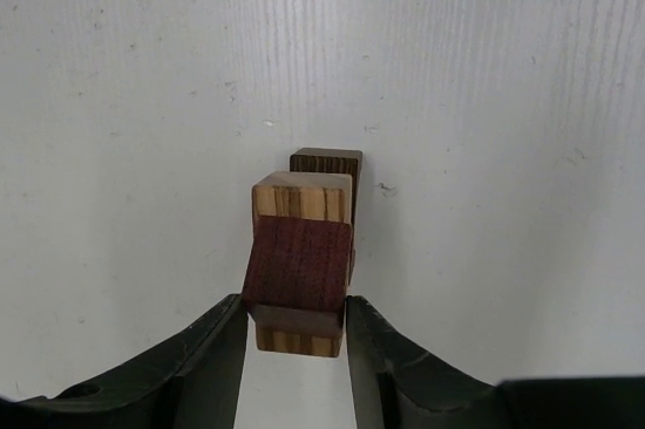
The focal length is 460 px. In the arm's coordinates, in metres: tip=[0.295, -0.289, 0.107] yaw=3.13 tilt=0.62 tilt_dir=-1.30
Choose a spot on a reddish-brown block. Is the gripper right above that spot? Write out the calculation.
Reddish-brown block: at (298, 260)
Going straight down, the gripper lands at: (292, 305)
Offset right in the image ≈ 0.003 m
Offset up in the image ≈ 0.016 m
Image right, in the arm's axes = (cos(yaw), sin(yaw)) = (cos(3.13), sin(3.13)) = (-1.000, 0.012)
Image up, in the arm's axes = (-sin(yaw), cos(yaw)) = (-0.012, -1.000)
Move = offset right · image right + offset up · image up = 0.003 · (-1.000, 0.012) + 0.016 · (-0.012, -1.000) = (-0.003, -0.016) m
Goal = tip + move = (0.295, -0.289) + (-0.003, -0.016) = (0.292, -0.305) m
Distance to move = √((-0.003)² + (-0.016)²) = 0.016 m
Lined up (within 0.02 m)? 0.016 < 0.02, so yes
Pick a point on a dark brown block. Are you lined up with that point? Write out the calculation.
Dark brown block: at (325, 161)
Going straight down, the gripper lands at: (292, 305)
Offset right in the image ≈ 0.001 m
Offset up in the image ≈ 0.041 m
Image right, in the arm's axes = (cos(yaw), sin(yaw)) = (cos(3.13), sin(3.13)) = (-1.000, 0.012)
Image up, in the arm's axes = (-sin(yaw), cos(yaw)) = (-0.012, -1.000)
Move = offset right · image right + offset up · image up = 0.001 · (-1.000, 0.012) + 0.041 · (-0.012, -1.000) = (-0.001, -0.041) m
Goal = tip + move = (0.295, -0.289) + (-0.001, -0.041) = (0.294, -0.330) m
Distance to move = √((-0.001)² + (-0.041)²) = 0.041 m
Lined up (within 0.02 m)? 0.041 ≥ 0.02, so no
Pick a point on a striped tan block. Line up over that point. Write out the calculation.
Striped tan block: at (301, 196)
Going straight down, the gripper lands at: (292, 305)
Offset right in the image ≈ 0.004 m
Offset up in the image ≈ 0.035 m
Image right, in the arm's axes = (cos(yaw), sin(yaw)) = (cos(3.13), sin(3.13)) = (-1.000, 0.012)
Image up, in the arm's axes = (-sin(yaw), cos(yaw)) = (-0.012, -1.000)
Move = offset right · image right + offset up · image up = 0.004 · (-1.000, 0.012) + 0.035 · (-0.012, -1.000) = (-0.004, -0.035) m
Goal = tip + move = (0.295, -0.289) + (-0.004, -0.035) = (0.291, -0.324) m
Distance to move = √((-0.004)² + (-0.035)²) = 0.035 m
Already lined up (within 0.02 m)? 0.035 ≥ 0.02, so no
